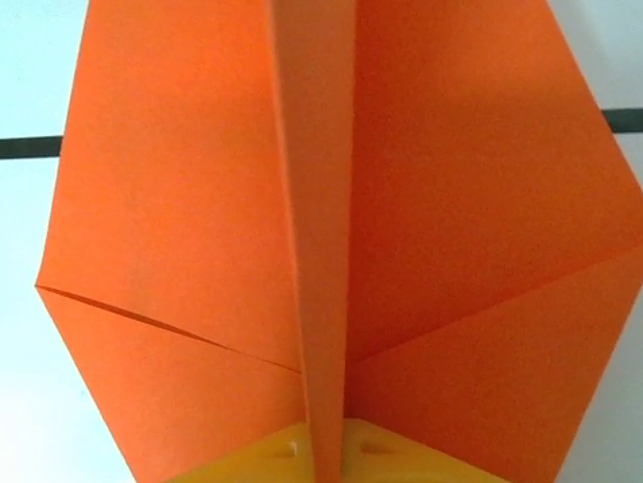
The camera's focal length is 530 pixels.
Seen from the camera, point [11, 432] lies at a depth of 10.4 cm.
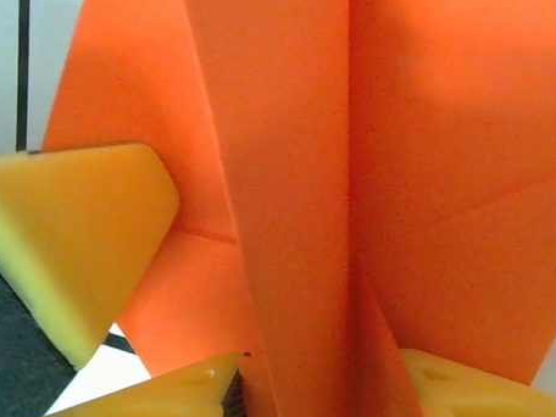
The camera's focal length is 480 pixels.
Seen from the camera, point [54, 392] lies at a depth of 7.7 cm.
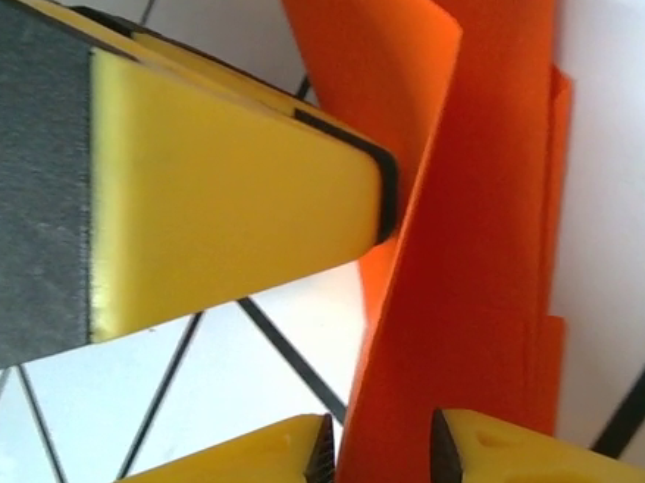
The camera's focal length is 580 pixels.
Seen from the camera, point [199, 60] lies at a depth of 11.9 cm.
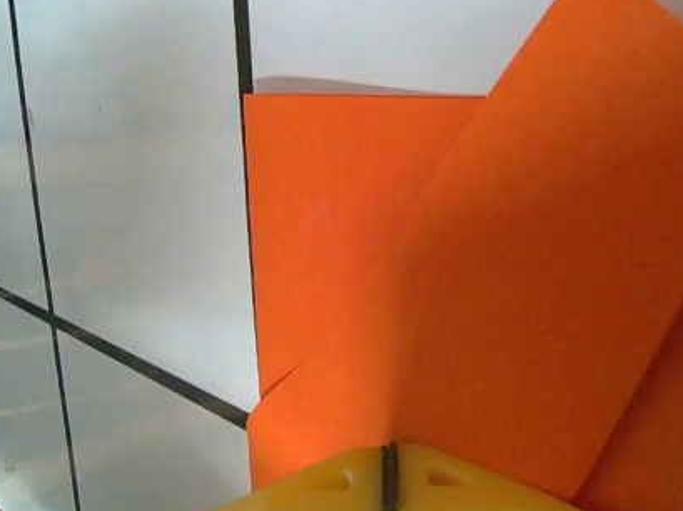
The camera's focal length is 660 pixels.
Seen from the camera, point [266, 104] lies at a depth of 10.1 cm.
